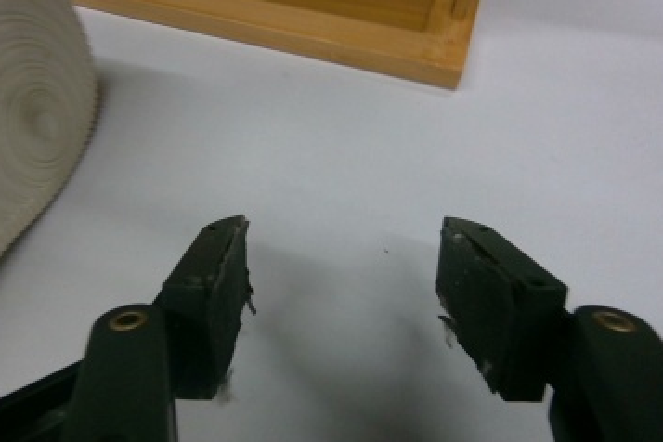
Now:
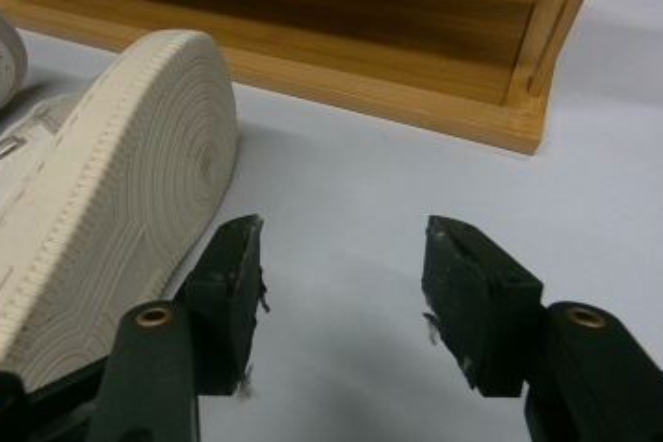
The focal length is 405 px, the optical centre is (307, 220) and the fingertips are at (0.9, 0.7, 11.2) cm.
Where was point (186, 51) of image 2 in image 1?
out of view
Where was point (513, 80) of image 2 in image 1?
[436, 2]
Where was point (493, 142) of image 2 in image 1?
[410, 75]
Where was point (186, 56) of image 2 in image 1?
out of view
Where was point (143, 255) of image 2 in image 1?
out of view
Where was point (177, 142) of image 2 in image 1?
out of view
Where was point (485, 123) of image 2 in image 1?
[402, 53]
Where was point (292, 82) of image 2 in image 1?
[170, 9]
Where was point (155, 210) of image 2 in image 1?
out of view
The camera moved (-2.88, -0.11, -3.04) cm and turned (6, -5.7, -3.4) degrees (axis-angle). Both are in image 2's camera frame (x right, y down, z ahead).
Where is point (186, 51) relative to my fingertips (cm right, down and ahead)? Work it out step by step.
Match in image 1: out of view, so can't triangulate
Estimated depth ≈ 13.5 cm
Right of the camera = (x - centre x) · depth / focal length = (186 - 307) · 13.5 / 405 = -4.0 cm
Down from the camera = (y - centre y) · depth / focal length = (51 - 220) · 13.5 / 405 = -5.6 cm
Offset = (right, down, depth) - fingertips = (-4.0, -5.6, 13.5) - (0.9, 0.7, 11.2) = (-4.9, -6.3, 2.3) cm
Would the fingertips close on that exact spot? no
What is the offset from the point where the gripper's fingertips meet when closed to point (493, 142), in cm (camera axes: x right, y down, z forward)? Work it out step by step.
Match in image 1: (410, 75)
Lens distortion: small
Without the rotation = (410, 75) rotated by (-6, 5.7, 3.4) degrees = (458, 125)
Shift in x = 458 - 493 = -35 px
Pixels from centre = 458 - 307 = 151 px
Depth = (focal length · move right - pixels from centre · move ahead) / shift = (405 · (-2.88) - 151 · (-3.04)) / (-35) = (-1166.4 - (-459.04)) / (-35) = -707.36 / (-35) = 20.2 cm
Right of the camera = (x - centre x) · depth / focal length = (493 - 307) · 20.2 / 405 = 9.3 cm
Down from the camera = (y - centre y) · depth / focal length = (142 - 220) · 20.2 / 405 = -3.9 cm
Offset = (right, down, depth) - fingertips = (9.3, -3.9, 20.2) - (0.9, 0.7, 11.2) = (8.4, -4.6, 9.0) cm
Would the fingertips close on that exact spot? no
